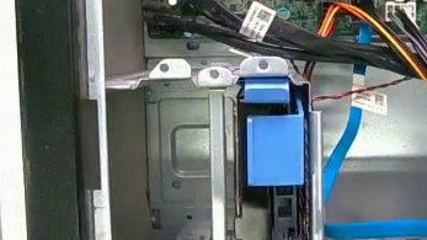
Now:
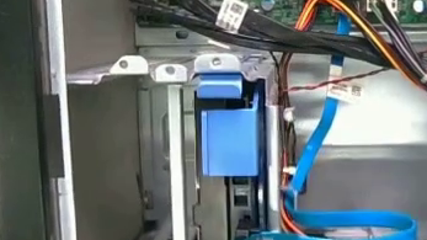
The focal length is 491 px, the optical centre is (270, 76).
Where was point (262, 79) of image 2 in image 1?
[306, 84]
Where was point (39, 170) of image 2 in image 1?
[75, 181]
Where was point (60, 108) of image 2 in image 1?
[98, 114]
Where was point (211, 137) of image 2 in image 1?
[256, 144]
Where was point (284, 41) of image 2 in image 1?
[311, 49]
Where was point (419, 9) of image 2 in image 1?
out of view
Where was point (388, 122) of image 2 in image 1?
[402, 134]
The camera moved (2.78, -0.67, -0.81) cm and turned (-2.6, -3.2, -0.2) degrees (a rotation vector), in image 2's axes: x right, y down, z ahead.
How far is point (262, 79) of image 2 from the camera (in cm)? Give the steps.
Match in image 1: (306, 84)
Lens distortion: small
Without the rotation = (306, 84) rotated by (2.6, 3.2, 0.2) degrees = (334, 62)
Disparity in x = 334 - 262 = 72 px
Pixels from centre = 334 - 270 = 64 px
Depth = (focal length * move right - pixels from centre * move ahead) / disparity = (491 * 2.78 - 64 * (-0.81)) / 72 = (1364.98 - (-51.84)) / 72 = 1416.82 / 72 = 19.7 cm
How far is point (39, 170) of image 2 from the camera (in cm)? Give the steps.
Match in image 1: (75, 181)
Lens distortion: small
Without the rotation = (75, 181) rotated by (2.6, 3.2, 0.2) degrees = (107, 155)
Disparity in x = 107 - 39 = 68 px
Pixels from centre = 107 - 270 = -163 px
Depth = (focal length * move right - pixels from centre * move ahead) / disparity = (491 * 2.78 - (-163) * (-0.81)) / 68 = (1364.98 - 132.03) / 68 = 1232.95 / 68 = 18.1 cm
